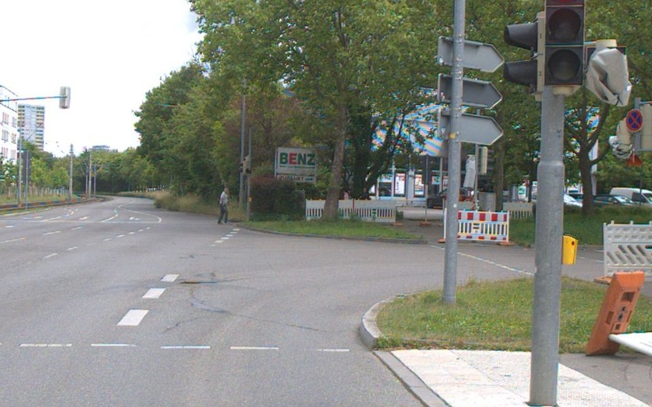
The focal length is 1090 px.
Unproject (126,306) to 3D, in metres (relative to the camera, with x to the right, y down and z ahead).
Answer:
(-2.65, 1.30, 14.31)

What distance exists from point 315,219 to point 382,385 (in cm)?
3781

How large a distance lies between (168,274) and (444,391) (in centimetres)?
1175

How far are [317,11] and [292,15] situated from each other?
999mm

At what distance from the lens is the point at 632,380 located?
31.0 ft

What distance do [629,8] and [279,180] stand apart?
74.9ft

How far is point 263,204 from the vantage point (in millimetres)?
53382

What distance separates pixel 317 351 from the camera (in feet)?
35.8

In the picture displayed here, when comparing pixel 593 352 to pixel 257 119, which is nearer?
pixel 593 352

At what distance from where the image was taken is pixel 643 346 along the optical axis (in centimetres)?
1066

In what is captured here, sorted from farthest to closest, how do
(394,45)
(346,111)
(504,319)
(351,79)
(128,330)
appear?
(346,111) > (351,79) > (394,45) > (504,319) > (128,330)

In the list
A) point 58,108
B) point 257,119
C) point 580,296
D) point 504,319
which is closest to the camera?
point 504,319

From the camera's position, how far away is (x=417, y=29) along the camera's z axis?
48046 millimetres

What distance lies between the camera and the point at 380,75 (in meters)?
42.4

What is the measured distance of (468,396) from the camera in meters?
8.38

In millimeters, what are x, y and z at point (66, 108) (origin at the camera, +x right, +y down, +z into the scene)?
(-12583, -4411, 52055)

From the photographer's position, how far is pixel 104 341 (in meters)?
11.1

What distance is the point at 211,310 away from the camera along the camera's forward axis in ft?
47.1

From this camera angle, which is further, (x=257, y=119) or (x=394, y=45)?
(x=257, y=119)

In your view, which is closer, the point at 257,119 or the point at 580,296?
the point at 580,296

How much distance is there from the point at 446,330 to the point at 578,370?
195 centimetres

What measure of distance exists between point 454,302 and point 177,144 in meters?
62.1

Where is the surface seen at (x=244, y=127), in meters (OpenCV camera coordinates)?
(-4.32, -3.84, 57.55)
